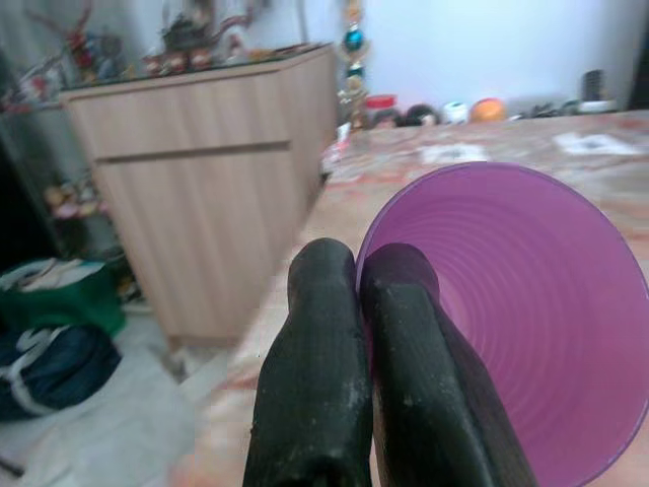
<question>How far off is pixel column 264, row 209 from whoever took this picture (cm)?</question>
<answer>104.8 centimetres</answer>
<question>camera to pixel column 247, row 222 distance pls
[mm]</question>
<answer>1077 millimetres</answer>
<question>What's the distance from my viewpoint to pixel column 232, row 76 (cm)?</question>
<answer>89.2 centimetres</answer>
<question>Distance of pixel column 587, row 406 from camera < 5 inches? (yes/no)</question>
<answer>Yes</answer>
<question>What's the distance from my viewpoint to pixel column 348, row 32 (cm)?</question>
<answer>130.2 centimetres</answer>
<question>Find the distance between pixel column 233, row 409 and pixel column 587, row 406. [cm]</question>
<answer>23.0 centimetres</answer>
